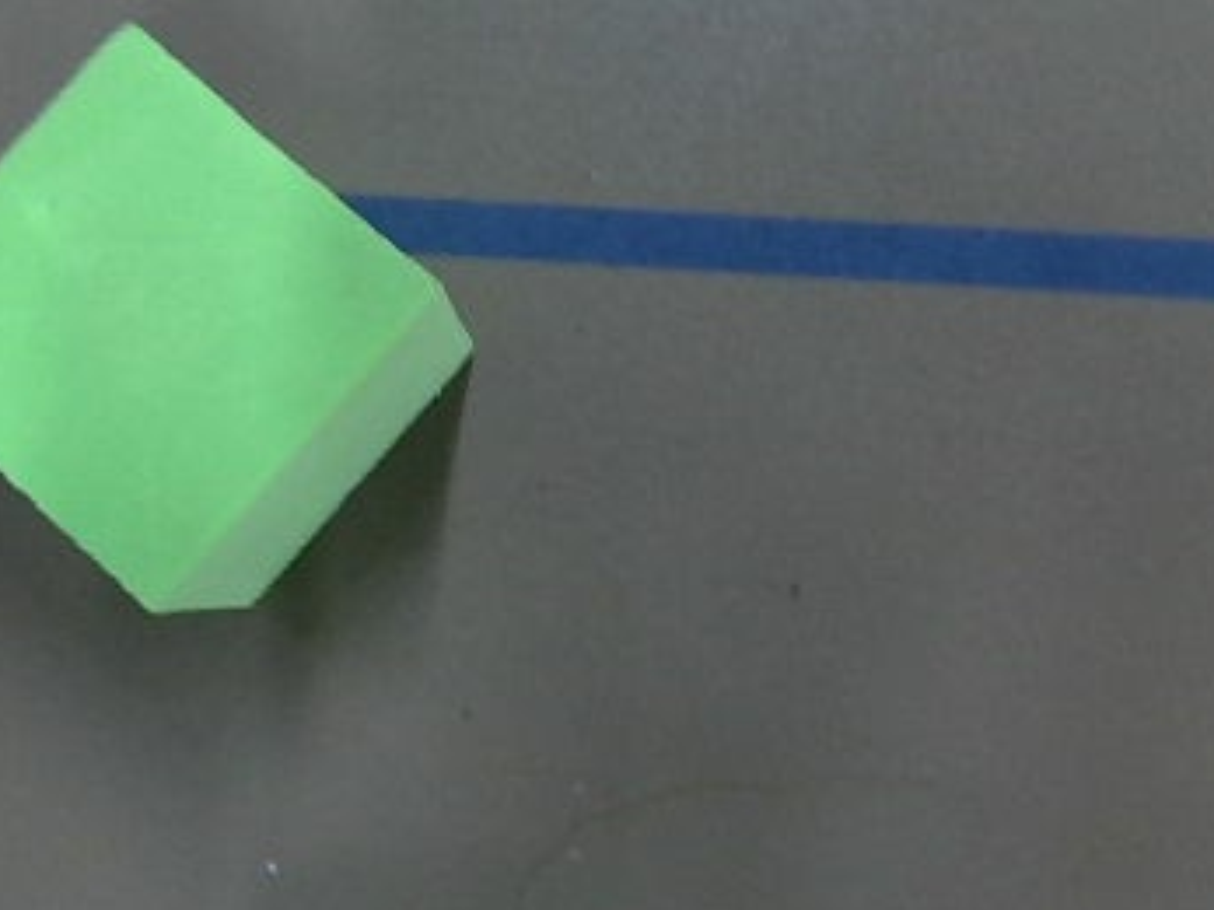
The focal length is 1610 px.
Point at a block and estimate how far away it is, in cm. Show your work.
Position in the image: (148, 316)
Edge pixels: (29, 491), (306, 175)
Size in pixels = √((306 - 29)² + (491 - 175)²) = 420 px
True size ≈ 5.8 cm
Distance = focal length × true size / size in pixels = 1610 × 5.8 / 420 = 22.2 cm
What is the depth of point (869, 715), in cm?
27.0
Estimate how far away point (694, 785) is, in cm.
27.2
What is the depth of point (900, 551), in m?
0.27
